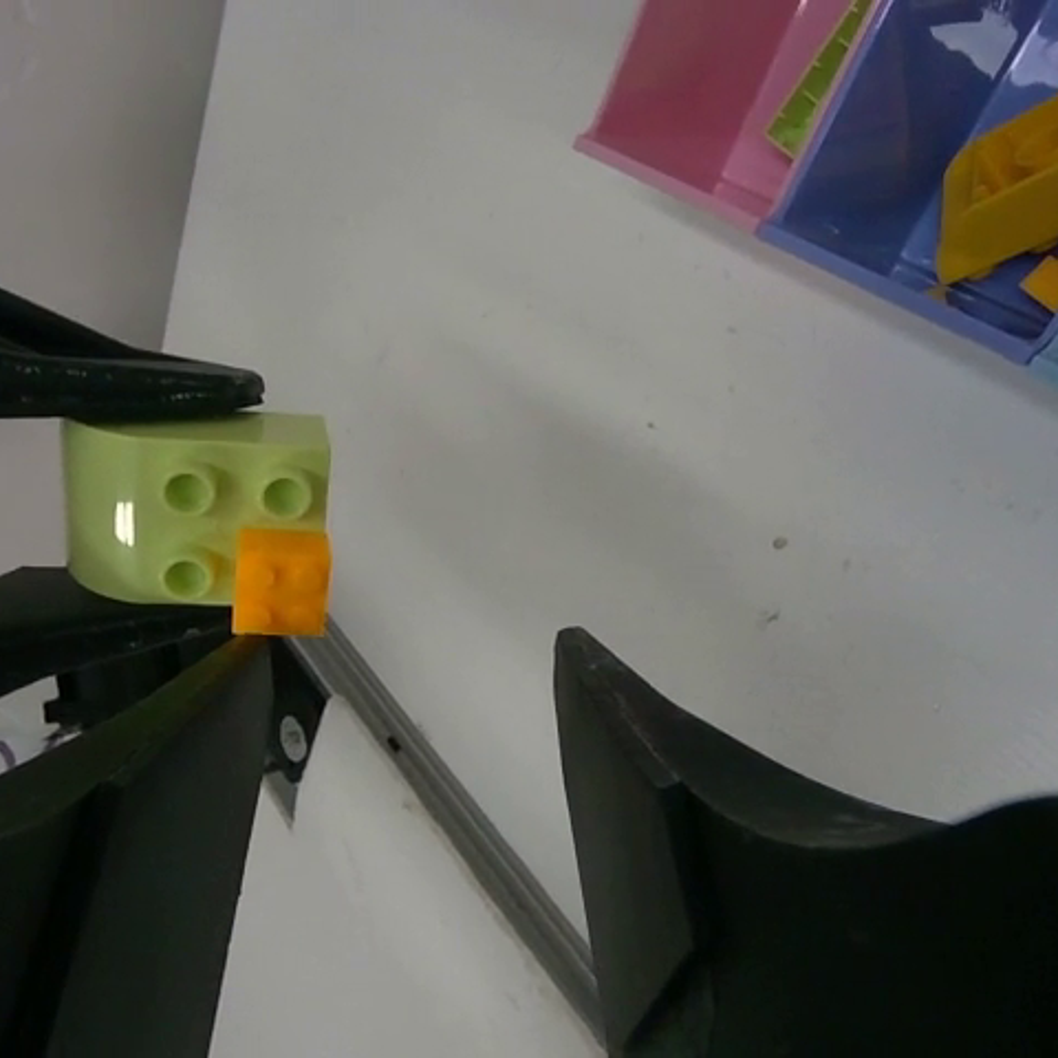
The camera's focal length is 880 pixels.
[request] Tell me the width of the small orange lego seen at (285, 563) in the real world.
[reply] 0.6 inches
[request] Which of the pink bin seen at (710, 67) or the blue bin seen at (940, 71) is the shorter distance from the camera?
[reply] the blue bin
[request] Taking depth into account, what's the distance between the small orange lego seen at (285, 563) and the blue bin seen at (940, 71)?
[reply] 8.4 inches
